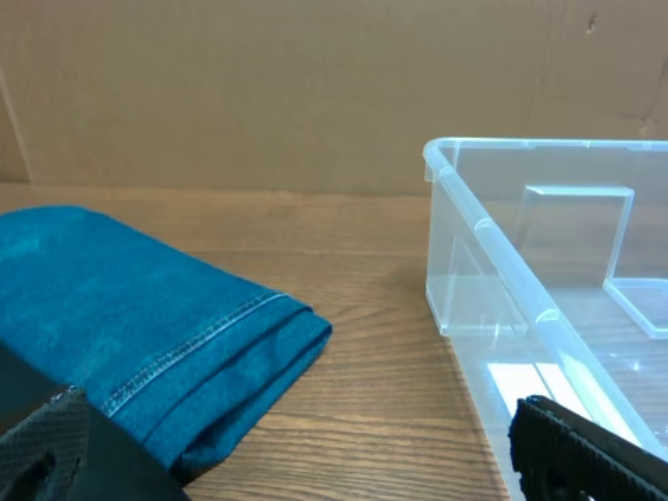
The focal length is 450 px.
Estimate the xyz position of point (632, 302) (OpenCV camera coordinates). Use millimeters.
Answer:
(266, 47, 419)

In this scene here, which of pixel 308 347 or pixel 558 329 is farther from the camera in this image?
pixel 308 347

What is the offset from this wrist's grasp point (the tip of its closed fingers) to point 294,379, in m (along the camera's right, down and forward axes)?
(-0.021, 0.057, 0.222)

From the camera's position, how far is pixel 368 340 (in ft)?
1.201

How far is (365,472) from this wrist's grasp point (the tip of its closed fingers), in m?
0.197

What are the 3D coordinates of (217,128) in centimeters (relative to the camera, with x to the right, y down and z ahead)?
(-15.2, -15.9, 58.1)

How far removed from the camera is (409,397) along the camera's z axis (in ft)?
1.038

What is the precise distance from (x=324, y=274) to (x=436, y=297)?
0.367 ft

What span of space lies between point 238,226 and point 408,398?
0.298m

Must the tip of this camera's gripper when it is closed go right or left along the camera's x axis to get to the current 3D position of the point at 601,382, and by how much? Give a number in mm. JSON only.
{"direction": "right", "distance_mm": 96}

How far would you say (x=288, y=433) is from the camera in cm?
28.4

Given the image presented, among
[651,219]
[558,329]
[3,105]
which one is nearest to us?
[558,329]

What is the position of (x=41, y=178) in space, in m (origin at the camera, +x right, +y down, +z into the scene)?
(-0.418, -0.102, 0.615)

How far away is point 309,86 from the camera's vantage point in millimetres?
557

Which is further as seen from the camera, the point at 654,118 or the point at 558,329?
the point at 654,118

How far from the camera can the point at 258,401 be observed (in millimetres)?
291

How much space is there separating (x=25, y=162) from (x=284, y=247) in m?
0.414

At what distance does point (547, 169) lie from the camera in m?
0.389

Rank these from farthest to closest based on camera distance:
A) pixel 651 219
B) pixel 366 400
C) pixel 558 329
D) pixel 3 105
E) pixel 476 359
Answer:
1. pixel 3 105
2. pixel 651 219
3. pixel 366 400
4. pixel 476 359
5. pixel 558 329

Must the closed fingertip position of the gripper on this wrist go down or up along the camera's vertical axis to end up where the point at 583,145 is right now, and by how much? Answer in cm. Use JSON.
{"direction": "up", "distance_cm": 12.0}

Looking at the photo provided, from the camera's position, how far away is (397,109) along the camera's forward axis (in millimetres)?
572

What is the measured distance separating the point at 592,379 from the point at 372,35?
0.479 m

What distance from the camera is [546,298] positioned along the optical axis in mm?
192

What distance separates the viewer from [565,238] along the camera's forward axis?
1.340 feet

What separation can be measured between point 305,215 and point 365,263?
0.128 m

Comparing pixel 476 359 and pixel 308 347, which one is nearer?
pixel 476 359

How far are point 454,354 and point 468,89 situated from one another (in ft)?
1.156
